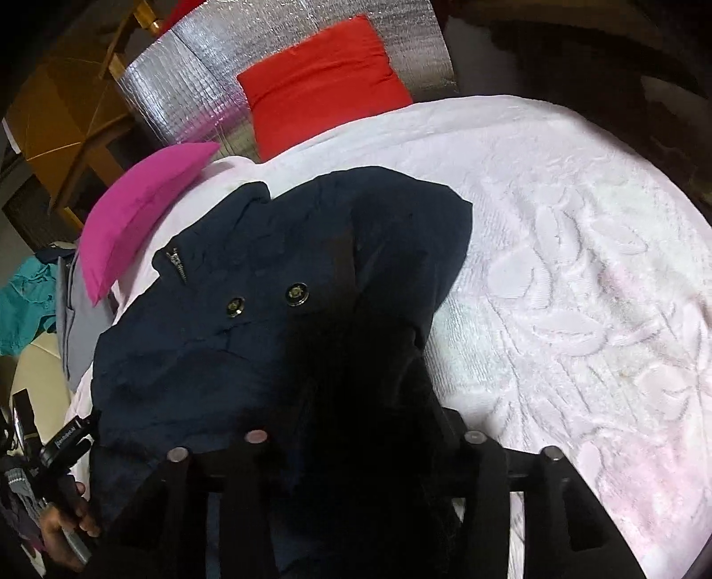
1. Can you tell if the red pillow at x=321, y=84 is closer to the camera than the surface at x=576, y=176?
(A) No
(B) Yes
A
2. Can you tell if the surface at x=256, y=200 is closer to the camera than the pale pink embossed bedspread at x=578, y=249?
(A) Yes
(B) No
B
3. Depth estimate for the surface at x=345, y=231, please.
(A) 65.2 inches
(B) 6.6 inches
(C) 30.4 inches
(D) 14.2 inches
B
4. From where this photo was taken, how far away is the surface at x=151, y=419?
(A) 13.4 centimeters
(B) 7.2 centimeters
A
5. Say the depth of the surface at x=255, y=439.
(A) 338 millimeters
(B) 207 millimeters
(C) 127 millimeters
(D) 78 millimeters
D
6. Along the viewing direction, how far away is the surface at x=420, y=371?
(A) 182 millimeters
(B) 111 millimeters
B
